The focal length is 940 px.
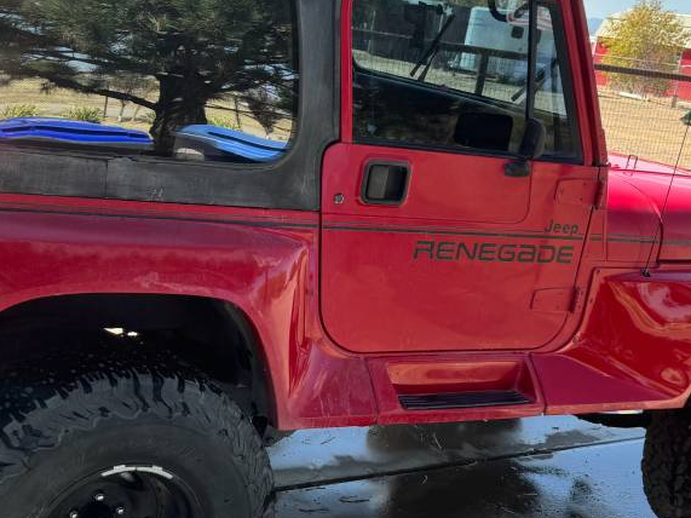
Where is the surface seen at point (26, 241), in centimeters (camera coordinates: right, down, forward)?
(-74, -4, 214)

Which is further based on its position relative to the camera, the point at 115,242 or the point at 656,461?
the point at 656,461

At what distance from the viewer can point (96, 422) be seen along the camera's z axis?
2.25 m

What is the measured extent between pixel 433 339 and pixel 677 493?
1.31 m

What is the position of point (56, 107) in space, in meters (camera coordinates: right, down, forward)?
(-0.70, -0.37, 2.24)

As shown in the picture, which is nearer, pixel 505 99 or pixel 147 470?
pixel 147 470

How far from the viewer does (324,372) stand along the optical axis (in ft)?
8.98

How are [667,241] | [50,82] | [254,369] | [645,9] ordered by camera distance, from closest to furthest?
[50,82], [254,369], [667,241], [645,9]

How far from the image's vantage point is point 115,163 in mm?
2289

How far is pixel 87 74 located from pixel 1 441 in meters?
0.89

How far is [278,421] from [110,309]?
0.55 metres

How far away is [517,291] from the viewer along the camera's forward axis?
10.0 feet

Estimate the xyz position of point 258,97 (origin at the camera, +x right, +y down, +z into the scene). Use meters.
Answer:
(-0.23, -0.43, 2.48)

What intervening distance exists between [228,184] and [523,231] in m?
1.03

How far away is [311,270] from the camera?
2609 mm

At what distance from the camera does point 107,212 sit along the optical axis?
7.51 ft

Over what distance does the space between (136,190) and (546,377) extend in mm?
1591

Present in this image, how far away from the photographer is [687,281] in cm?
333

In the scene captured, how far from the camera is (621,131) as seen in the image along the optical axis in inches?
422

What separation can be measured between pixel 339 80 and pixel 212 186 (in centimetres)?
48

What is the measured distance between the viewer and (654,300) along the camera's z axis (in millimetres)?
3275

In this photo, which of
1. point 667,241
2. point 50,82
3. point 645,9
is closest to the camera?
point 50,82

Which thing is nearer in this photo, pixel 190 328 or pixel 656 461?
pixel 190 328
